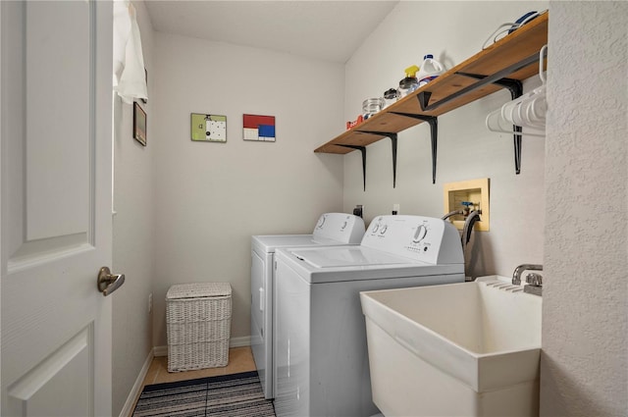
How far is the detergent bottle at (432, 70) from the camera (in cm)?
161.2
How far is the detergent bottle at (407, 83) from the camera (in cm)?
158.9
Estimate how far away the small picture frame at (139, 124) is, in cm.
188.4
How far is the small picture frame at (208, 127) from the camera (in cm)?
255.3
